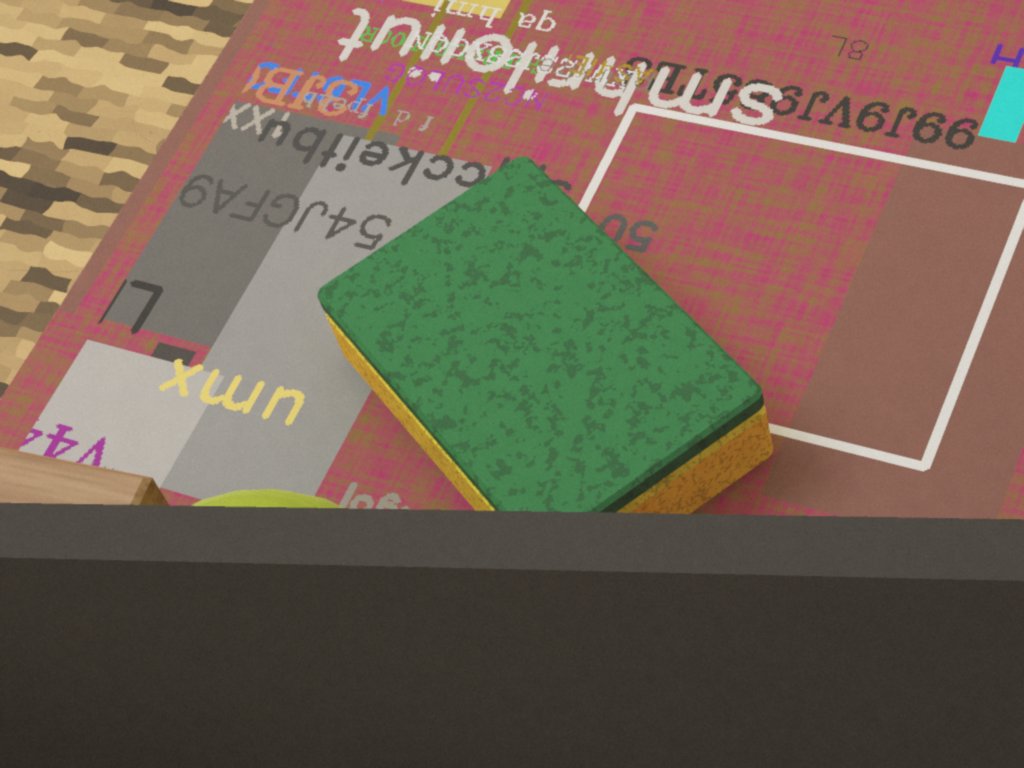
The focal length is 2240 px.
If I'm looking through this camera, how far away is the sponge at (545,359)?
48.9 centimetres.
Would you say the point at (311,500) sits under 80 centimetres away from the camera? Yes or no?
Yes.
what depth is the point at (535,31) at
58.2 centimetres.
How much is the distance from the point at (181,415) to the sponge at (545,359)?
9.7 centimetres.
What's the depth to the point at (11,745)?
28.7 centimetres.
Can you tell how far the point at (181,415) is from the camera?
53.3 centimetres.
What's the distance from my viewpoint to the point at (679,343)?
48.4 centimetres.
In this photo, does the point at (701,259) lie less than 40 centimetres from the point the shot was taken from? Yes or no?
No.
